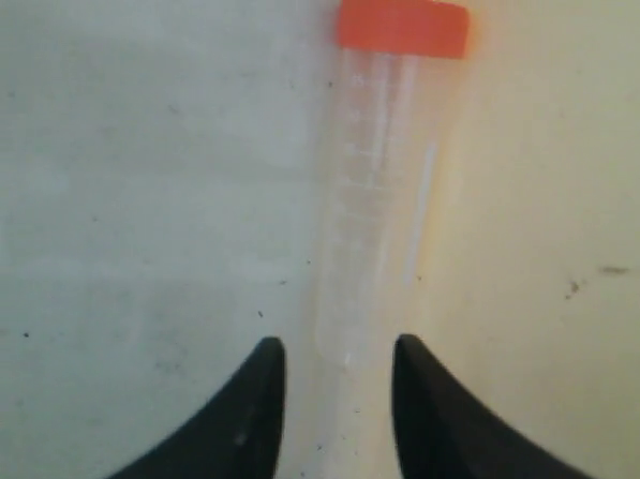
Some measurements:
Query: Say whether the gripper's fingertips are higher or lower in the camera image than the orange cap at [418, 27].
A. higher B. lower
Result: B.
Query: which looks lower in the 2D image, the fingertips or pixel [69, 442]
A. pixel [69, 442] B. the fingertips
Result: A.
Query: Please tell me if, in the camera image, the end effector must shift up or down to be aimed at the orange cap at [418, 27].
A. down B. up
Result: B.
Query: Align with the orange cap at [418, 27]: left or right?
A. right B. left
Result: A.
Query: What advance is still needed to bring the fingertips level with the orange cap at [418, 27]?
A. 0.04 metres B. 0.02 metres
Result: A.
